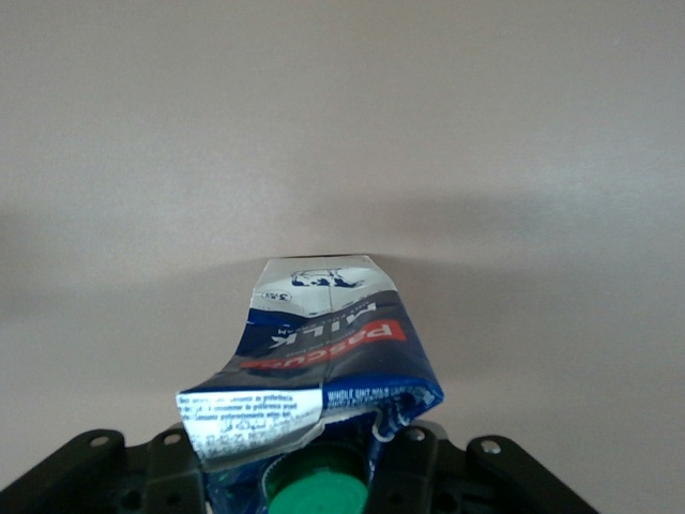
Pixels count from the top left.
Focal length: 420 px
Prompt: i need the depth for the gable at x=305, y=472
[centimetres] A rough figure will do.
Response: around 10 cm

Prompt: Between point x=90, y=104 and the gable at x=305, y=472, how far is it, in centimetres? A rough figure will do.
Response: around 30 cm

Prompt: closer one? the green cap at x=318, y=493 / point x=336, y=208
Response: the green cap at x=318, y=493

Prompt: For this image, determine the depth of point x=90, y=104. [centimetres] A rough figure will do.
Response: around 29 cm

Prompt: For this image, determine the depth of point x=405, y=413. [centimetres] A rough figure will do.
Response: around 11 cm

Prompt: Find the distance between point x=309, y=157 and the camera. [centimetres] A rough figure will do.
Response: around 30 cm

